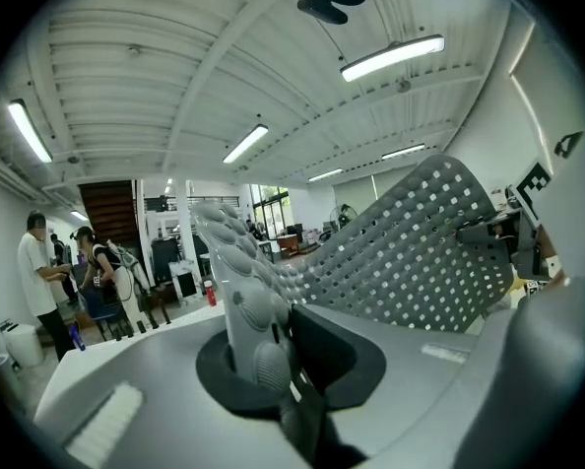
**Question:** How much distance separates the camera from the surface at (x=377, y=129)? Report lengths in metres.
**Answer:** 2.38 m

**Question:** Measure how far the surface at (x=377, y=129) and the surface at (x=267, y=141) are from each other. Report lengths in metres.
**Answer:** 2.22 m

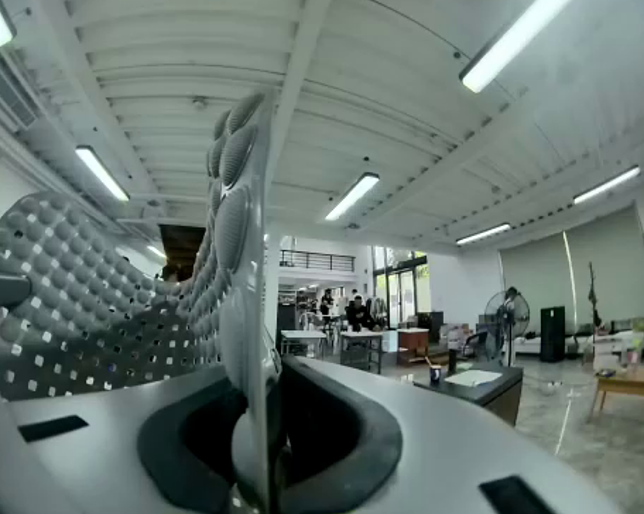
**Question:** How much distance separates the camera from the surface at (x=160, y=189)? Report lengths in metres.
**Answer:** 2.34 m

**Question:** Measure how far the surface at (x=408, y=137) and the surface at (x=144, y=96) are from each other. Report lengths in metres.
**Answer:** 2.30 m

